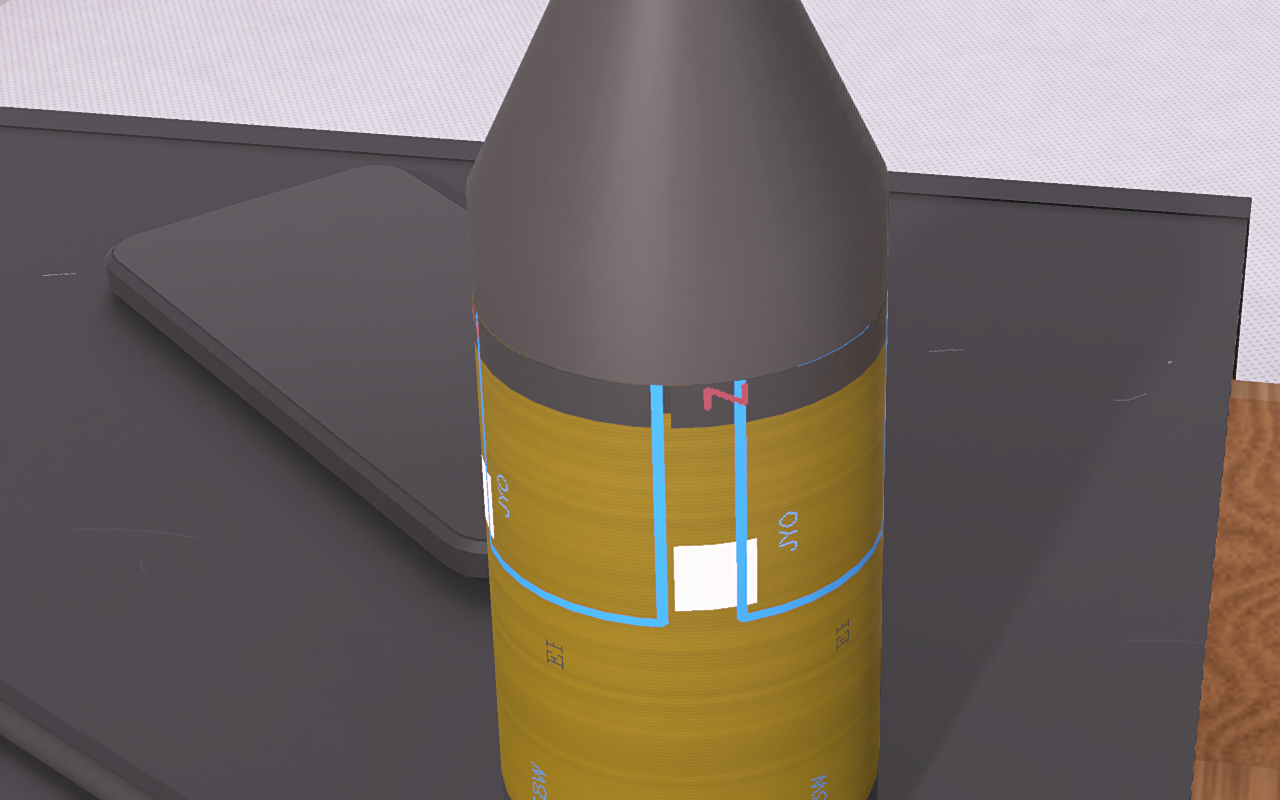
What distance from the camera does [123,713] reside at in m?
0.458

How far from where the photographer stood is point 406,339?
1.804 feet

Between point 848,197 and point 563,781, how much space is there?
95 mm

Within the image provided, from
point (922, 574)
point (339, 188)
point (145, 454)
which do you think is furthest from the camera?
point (339, 188)

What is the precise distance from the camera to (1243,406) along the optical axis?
0.609m

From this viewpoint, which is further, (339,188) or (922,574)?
(339,188)

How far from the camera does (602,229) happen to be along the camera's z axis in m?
0.350

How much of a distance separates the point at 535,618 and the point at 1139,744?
0.113 metres

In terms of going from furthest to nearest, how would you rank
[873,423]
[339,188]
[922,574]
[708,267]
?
[339,188], [922,574], [873,423], [708,267]

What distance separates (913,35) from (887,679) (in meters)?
3.620

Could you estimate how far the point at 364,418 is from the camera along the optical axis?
52.3cm

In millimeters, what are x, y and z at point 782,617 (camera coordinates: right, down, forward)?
(19, 29, 378)

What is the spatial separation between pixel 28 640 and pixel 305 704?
5.3 centimetres

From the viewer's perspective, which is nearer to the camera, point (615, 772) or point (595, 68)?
point (595, 68)

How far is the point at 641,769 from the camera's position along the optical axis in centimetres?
38.7

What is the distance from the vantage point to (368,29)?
409.2 cm

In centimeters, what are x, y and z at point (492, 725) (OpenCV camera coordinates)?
(-2.4, 5.2, 45.3)

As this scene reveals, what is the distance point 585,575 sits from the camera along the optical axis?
1.230 feet

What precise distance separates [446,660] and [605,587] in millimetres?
100

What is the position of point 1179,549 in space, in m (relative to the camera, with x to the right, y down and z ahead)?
(0.094, 0.026, 0.493)

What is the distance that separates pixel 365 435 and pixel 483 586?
0.150 feet

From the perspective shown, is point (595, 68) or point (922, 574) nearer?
point (595, 68)

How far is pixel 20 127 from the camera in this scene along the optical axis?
0.663 metres
